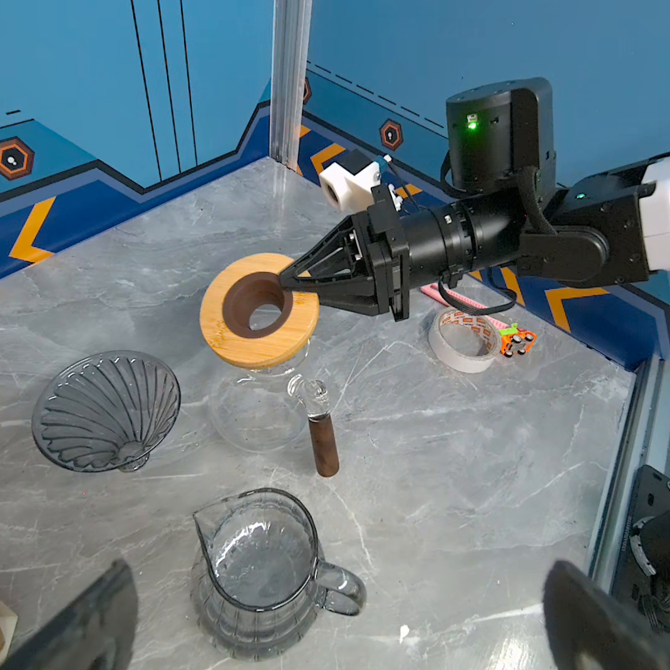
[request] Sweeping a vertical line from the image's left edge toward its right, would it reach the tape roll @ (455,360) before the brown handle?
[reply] no
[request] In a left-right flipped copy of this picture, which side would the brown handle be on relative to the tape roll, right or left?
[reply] right
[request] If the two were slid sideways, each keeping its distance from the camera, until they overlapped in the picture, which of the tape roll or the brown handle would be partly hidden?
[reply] the tape roll
